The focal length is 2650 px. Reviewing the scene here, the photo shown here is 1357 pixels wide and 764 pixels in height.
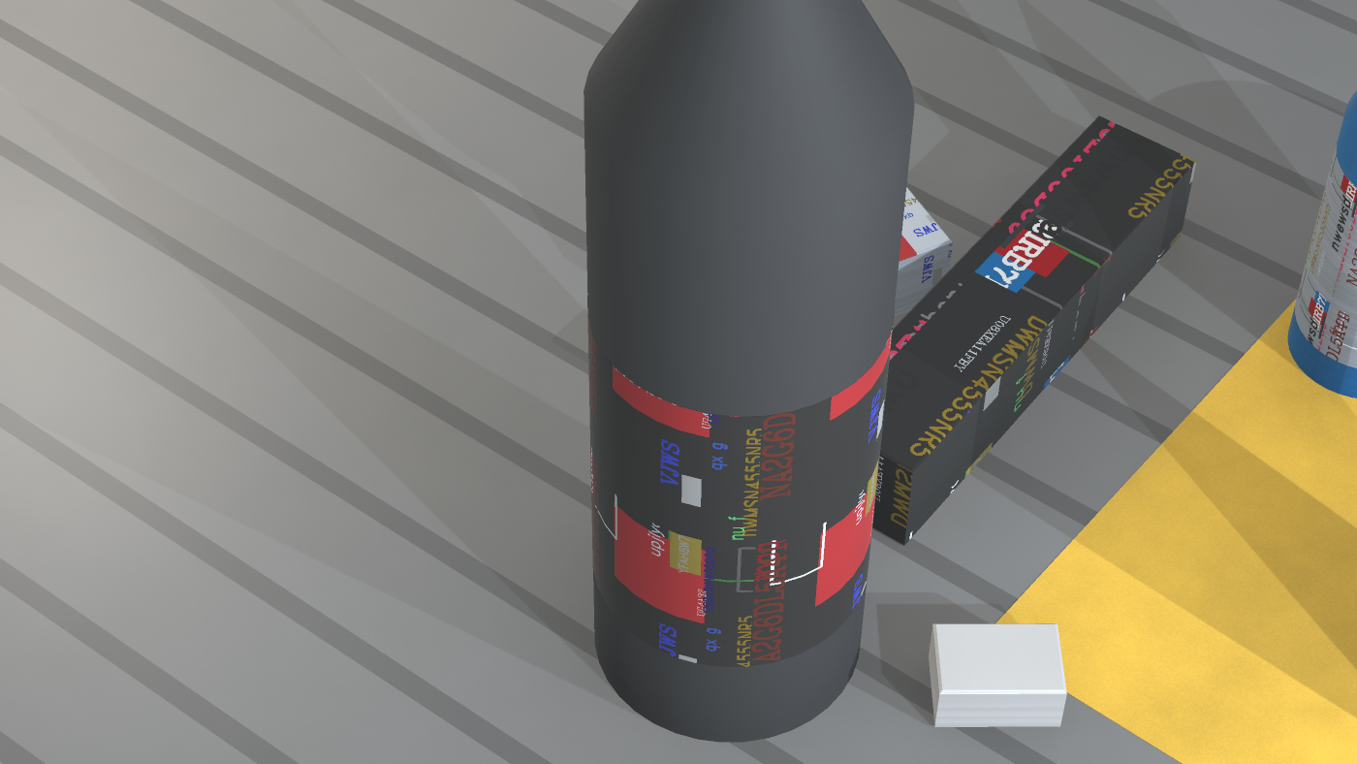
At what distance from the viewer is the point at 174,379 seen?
0.949 m

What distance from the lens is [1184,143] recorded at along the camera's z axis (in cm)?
104.1

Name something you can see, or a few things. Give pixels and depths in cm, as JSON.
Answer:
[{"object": "block", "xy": [996, 675], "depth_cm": 84.0}]

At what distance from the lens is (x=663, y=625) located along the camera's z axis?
2.656 feet

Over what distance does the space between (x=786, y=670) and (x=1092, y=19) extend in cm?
38.5

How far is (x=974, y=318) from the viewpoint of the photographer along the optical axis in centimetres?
91.9

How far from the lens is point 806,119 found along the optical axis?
669mm

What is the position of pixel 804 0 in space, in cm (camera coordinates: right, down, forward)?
(3.2, -9.5, 66.1)

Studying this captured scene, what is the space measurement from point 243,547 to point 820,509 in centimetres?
22.7

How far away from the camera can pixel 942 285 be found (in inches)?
36.60

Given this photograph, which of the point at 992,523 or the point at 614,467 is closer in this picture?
the point at 614,467

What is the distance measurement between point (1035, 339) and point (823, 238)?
0.244 meters

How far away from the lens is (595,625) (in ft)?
2.821

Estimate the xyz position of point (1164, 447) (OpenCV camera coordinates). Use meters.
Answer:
(0.171, 0.023, 0.932)

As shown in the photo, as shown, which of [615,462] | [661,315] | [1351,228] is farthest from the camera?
[1351,228]

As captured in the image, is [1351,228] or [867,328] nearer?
[867,328]

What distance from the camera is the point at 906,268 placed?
37.64 inches

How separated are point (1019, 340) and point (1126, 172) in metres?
0.098
